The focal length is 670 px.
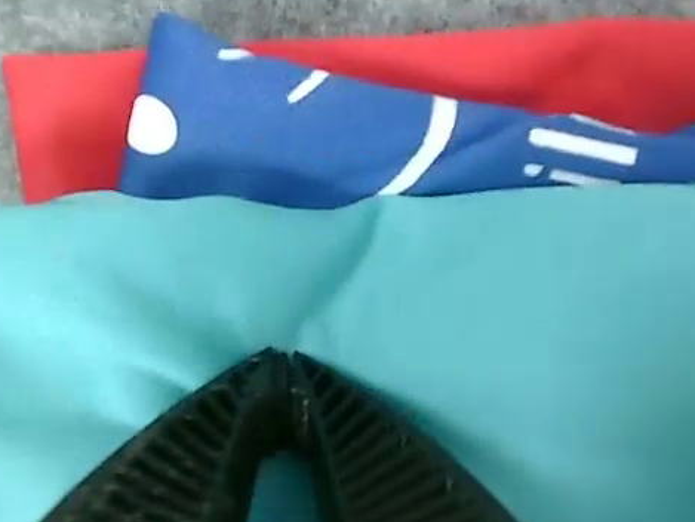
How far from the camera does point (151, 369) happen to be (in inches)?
4.91

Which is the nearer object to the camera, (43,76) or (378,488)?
(378,488)

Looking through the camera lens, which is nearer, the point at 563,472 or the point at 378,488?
the point at 378,488

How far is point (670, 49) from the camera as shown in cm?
13.7

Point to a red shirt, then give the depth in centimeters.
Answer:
(68,117), 13.4 centimeters

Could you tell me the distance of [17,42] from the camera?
13.8 centimetres

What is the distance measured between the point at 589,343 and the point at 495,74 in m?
0.056

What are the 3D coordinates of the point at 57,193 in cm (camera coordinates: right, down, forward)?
(-5.9, -1.4, 13.7)

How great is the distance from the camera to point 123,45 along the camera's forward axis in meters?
0.138

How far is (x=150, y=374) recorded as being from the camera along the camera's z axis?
0.125 meters

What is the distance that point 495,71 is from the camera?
0.450 ft

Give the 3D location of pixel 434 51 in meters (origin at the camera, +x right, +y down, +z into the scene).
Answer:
(0.017, -0.042, 0.137)

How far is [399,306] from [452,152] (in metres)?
0.032

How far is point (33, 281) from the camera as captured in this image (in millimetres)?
125

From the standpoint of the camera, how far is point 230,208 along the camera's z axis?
0.125m

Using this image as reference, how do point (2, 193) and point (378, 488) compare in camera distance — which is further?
point (2, 193)

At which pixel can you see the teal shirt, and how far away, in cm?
(526, 367), 11.8 cm

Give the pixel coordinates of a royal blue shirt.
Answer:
[306,129]

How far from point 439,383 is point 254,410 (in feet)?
0.108

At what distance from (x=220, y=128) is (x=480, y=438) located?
0.074 m
